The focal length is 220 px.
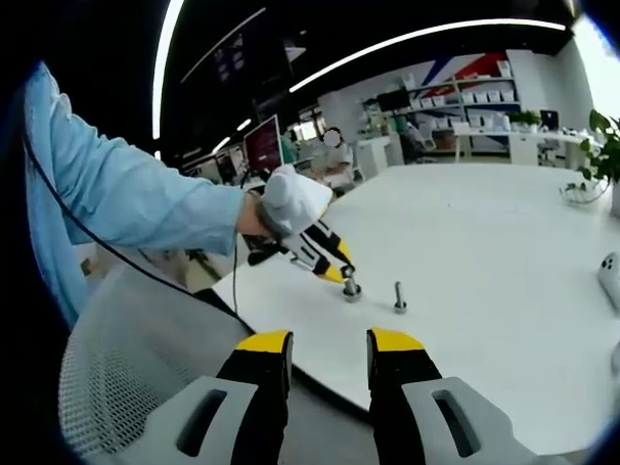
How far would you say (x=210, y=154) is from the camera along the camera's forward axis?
4.66m

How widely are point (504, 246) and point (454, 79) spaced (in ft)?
19.64

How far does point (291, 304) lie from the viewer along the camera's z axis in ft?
1.40

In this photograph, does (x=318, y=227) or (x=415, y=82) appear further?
(x=415, y=82)

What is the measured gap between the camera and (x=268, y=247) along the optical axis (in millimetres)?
674

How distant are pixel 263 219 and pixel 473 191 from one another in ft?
2.34

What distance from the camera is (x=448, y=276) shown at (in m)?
0.33

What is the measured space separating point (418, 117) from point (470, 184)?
556.6 cm

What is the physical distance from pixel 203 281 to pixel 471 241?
294.0 centimetres

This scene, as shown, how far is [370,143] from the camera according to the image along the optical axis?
11.794 ft

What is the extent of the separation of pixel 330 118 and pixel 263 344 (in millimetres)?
6503

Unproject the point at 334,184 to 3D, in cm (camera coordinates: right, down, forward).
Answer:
(30.0, -60.5, 266.9)

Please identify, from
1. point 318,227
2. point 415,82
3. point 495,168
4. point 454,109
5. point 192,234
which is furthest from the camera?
point 415,82

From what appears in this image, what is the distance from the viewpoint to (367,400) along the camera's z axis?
198 millimetres

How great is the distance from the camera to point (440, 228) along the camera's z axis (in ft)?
1.56

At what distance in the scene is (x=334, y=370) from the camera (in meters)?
0.26

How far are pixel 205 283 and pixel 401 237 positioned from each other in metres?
2.65

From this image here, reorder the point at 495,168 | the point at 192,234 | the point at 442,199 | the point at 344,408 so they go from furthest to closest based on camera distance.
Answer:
the point at 495,168 > the point at 442,199 > the point at 192,234 > the point at 344,408

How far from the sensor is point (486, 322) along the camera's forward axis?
0.698ft

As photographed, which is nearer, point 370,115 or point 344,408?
point 344,408

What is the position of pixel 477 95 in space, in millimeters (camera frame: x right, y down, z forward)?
(3956, -3363, 3220)

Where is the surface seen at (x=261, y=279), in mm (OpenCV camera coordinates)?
(-129, 124, 557)

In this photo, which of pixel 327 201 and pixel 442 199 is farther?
pixel 442 199
